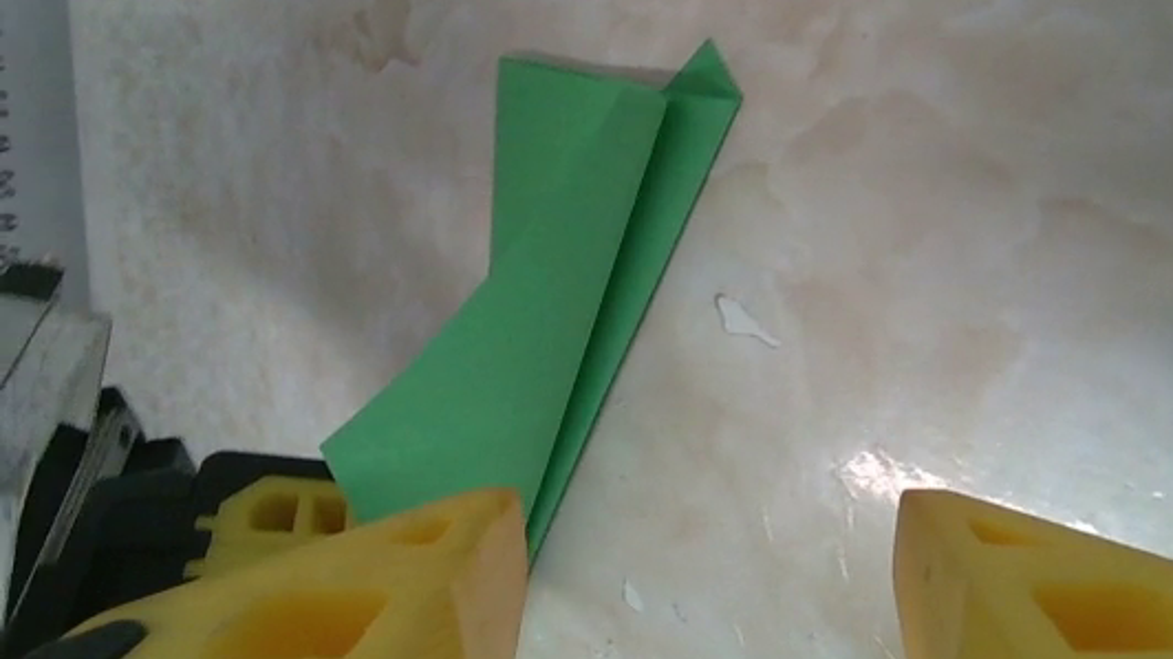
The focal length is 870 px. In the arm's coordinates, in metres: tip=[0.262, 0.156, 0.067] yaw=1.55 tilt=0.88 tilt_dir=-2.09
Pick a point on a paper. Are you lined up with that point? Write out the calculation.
Paper: at (585, 283)
Where the gripper would land if lowered straight down: (981, 416)
Error right in the image ≈ -0.084 m
Error up in the image ≈ 0.012 m
Image right, in the arm's axes = (cos(yaw), sin(yaw)) = (cos(1.55), sin(1.55)) = (0.021, 1.000)
Image up, in the arm's axes = (-sin(yaw), cos(yaw)) = (-1.000, 0.021)
Move = error right × image right + error up × image up = -0.084 × (0.021, 1.000) + 0.012 × (-1.000, 0.021) = (-0.014, -0.084) m
Target = tip + move = (0.262, 0.156) + (-0.014, -0.084) = (0.248, 0.072) m
Length of the move = √((-0.014)² + (-0.084)²) = 0.085 m
Lined up (within 0.02 m)? 0.085 ≥ 0.02, so no
